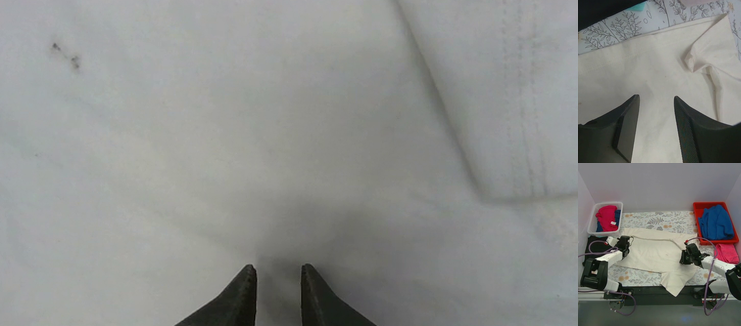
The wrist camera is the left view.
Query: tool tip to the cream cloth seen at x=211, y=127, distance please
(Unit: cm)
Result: 5.9 centimetres
